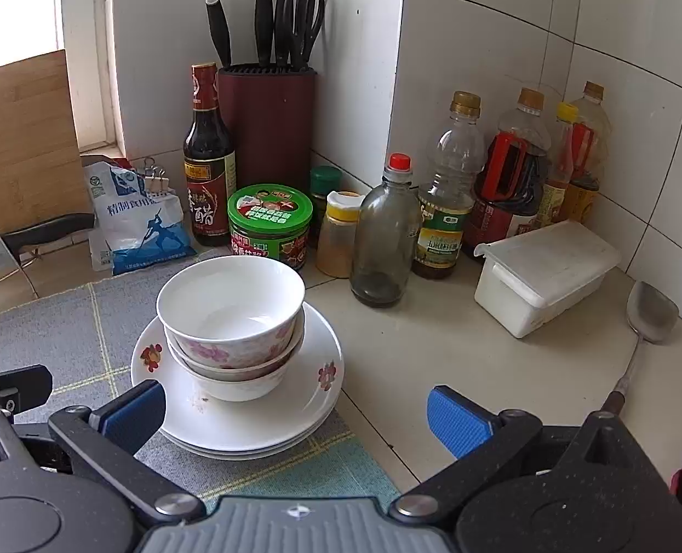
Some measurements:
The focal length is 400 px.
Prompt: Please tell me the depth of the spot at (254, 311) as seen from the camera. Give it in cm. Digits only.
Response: 33.5

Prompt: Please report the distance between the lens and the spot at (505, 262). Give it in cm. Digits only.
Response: 43.8

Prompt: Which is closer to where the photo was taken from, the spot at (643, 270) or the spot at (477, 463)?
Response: spot at (477, 463)

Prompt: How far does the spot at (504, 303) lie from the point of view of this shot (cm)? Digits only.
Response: 45.2

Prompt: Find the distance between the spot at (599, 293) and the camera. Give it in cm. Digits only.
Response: 55.4

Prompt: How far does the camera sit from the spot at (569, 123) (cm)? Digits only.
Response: 50.0

